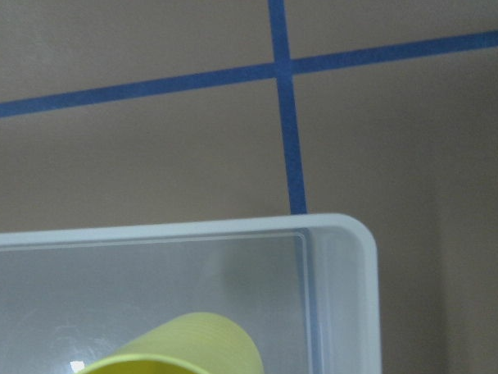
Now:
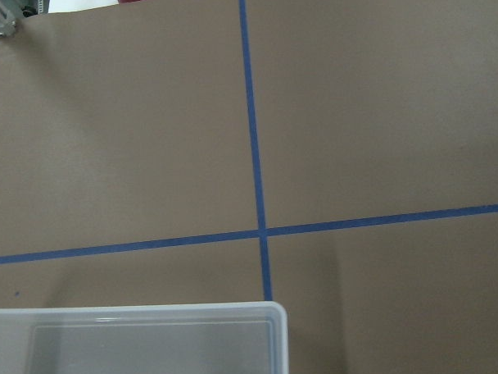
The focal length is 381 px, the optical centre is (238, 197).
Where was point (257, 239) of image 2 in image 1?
[273, 80]
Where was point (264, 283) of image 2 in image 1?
[289, 164]
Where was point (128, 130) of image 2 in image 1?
out of view
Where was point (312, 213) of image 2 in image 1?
[381, 25]
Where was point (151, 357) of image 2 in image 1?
[91, 302]
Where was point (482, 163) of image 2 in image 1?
out of view
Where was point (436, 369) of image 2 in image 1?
out of view
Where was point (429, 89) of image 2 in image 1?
out of view
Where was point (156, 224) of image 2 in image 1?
[74, 60]
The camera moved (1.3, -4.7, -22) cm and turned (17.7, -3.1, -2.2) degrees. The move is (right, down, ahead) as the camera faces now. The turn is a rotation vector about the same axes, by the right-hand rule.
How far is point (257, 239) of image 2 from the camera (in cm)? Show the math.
In image 1: (273, 80)
Lens distortion: small
Without the rotation = (273, 80) rotated by (-17.7, 3.1, 2.2) degrees = (294, 203)
Disparity in x = 294 - 257 = 37 px
Pixels from centre = 294 - 238 = 56 px
Depth = (focal length · move right - pixels from centre · move ahead) / disparity = (381 · 1.3 - 56 · (-22)) / 37 = (495.3 - (-1232)) / 37 = 1727.3 / 37 = 46.7 cm
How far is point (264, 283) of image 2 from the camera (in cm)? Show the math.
In image 1: (289, 164)
Lens distortion: small
Without the rotation = (289, 164) rotated by (-17.7, 3.1, 2.2) degrees = (311, 286)
Disparity in x = 311 - 264 = 47 px
Pixels from centre = 311 - 238 = 73 px
Depth = (focal length · move right - pixels from centre · move ahead) / disparity = (381 · 1.3 - 73 · (-22)) / 47 = (495.3 - (-1606)) / 47 = 2101.3 / 47 = 44.7 cm
